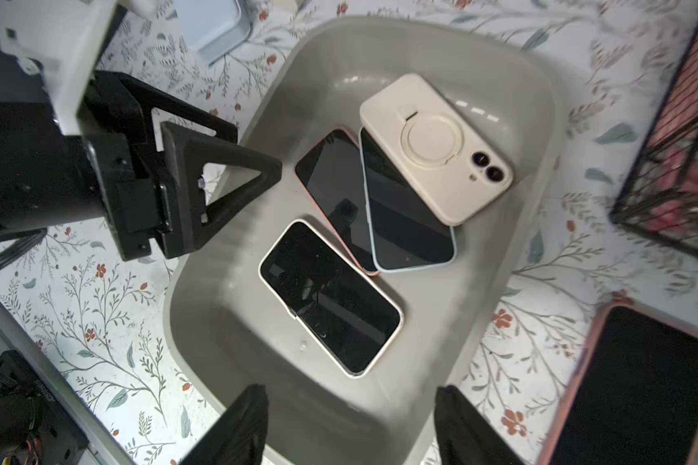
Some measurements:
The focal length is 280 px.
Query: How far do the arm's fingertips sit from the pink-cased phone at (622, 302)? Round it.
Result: Around 0.25 metres.
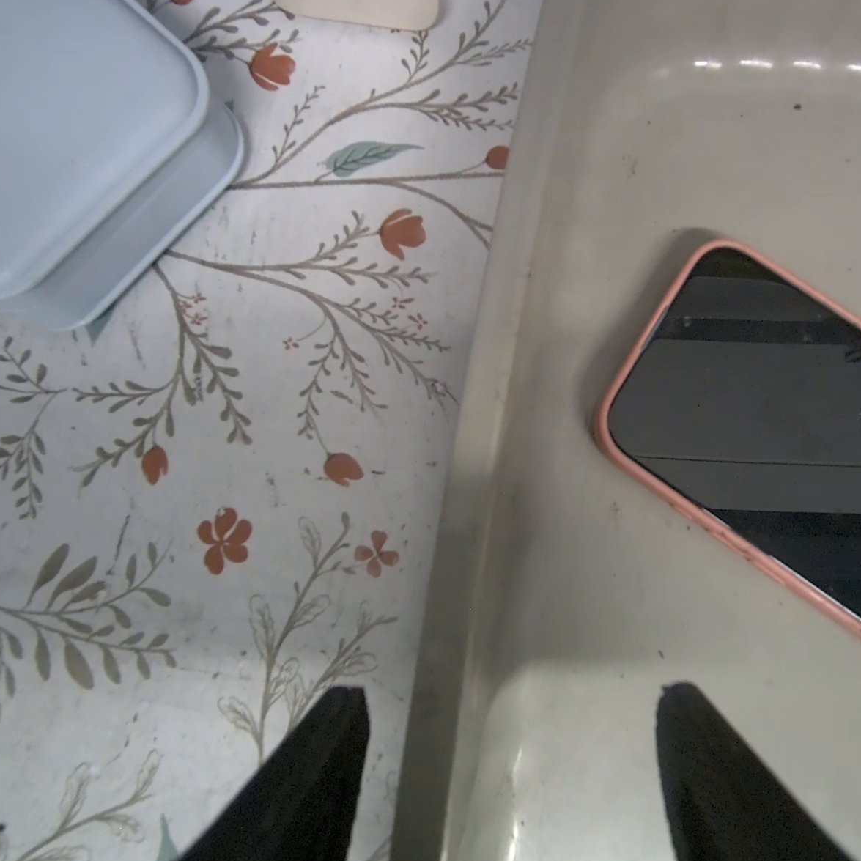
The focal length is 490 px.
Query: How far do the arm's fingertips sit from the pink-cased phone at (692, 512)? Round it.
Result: Around 0.07 metres.
